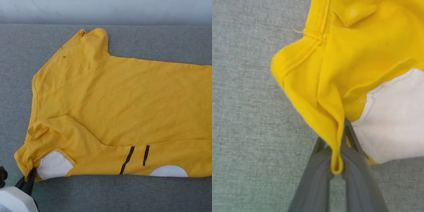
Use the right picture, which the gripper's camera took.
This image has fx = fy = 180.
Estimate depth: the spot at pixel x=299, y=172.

9.9 centimetres

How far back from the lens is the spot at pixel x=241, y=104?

10.3 centimetres

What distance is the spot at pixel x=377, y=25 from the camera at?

11.2 centimetres

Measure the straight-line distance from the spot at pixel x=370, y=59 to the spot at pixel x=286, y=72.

4.9 centimetres

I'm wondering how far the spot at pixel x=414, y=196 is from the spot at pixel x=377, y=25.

10.5 centimetres

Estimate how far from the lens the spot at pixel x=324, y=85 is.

9.8 centimetres

